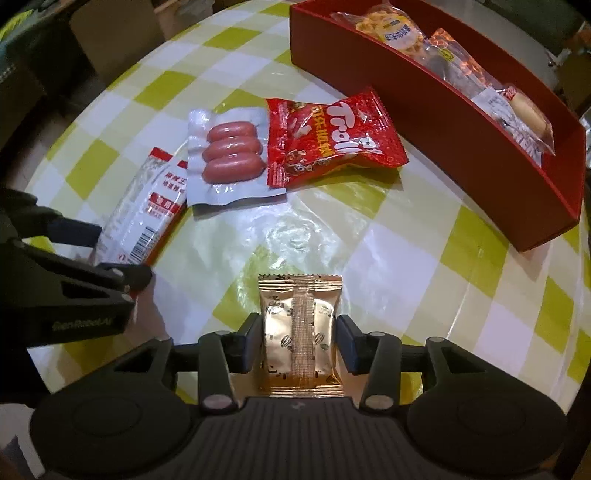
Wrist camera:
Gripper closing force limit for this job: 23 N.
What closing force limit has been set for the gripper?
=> The gripper's closing force limit is 23 N.
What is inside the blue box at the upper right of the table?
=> The box is red, not blue, and it holds several packaged snacks.
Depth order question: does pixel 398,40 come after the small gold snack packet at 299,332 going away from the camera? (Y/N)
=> Y
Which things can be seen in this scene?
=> Gripper jaws, wrapped snacks, a blister pack, a box, a checked tablecloth
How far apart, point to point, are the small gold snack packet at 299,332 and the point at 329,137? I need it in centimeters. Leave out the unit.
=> 13
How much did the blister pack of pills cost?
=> The photo can't show what the pills cost.
